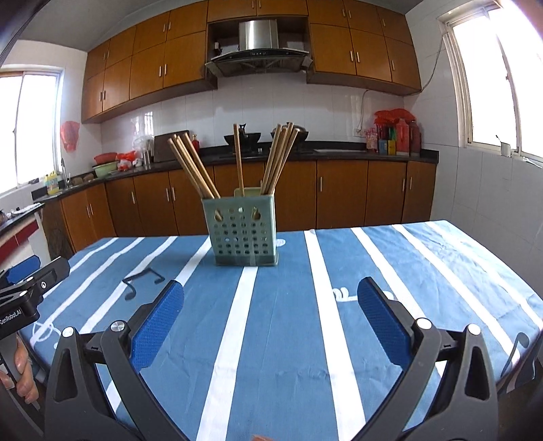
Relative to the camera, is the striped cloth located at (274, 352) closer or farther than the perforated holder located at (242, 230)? closer
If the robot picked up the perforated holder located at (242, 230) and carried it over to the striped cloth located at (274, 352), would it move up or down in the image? down
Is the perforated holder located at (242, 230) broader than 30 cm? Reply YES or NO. NO
